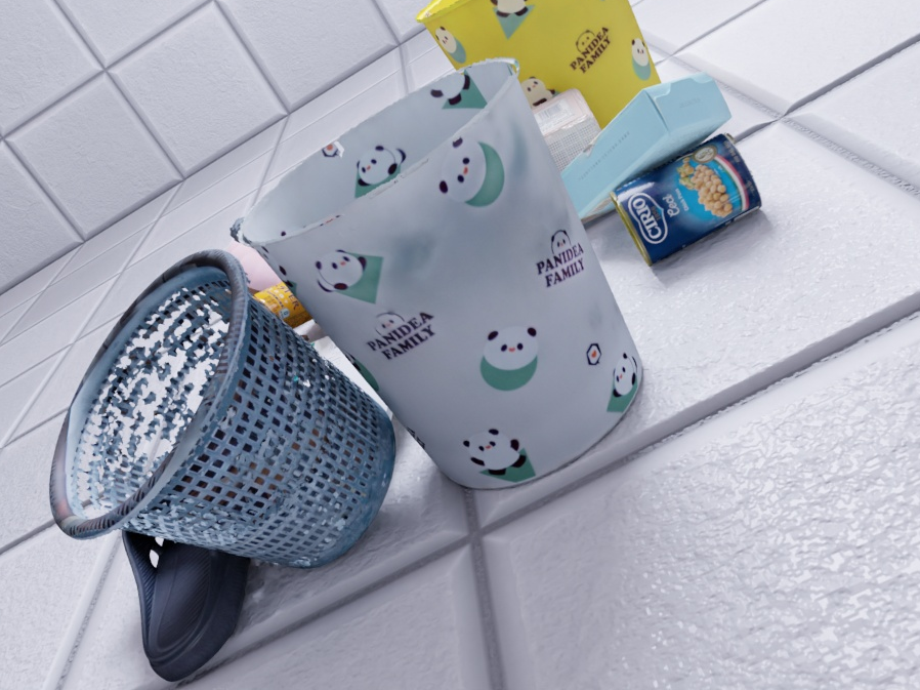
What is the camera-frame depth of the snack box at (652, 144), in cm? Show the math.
Opposite edges: (567, 193), (716, 82)
Physical size across the line of sight ≈ 16.9 cm
Size in pixels = √((716 − 567)² + (193 − 82)²) = 186 px
Focal length ≈ 940 px
Distance = focal length × physical size / size in pixels = 940 × 16.9 / 186 = 85.4 cm
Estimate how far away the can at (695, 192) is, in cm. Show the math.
Opposite edges: (627, 229), (747, 165)
Physical size across the line of sight ≈ 12.0 cm
Size in pixels = √((747 − 627)² + (229 − 165)²) = 136 px
Distance = focal length × physical size / size in pixels = 940 × 12.0 / 136 = 82.9 cm
